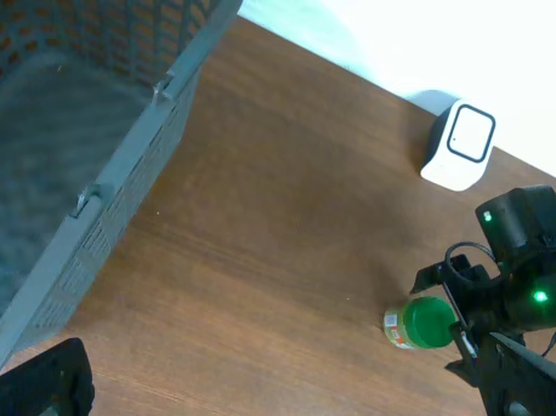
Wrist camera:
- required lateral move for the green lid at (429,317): Right
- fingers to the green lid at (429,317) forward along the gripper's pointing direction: 31.0 centimeters
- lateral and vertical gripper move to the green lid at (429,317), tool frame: 17.4 centimeters to the right; 24.7 centimeters down
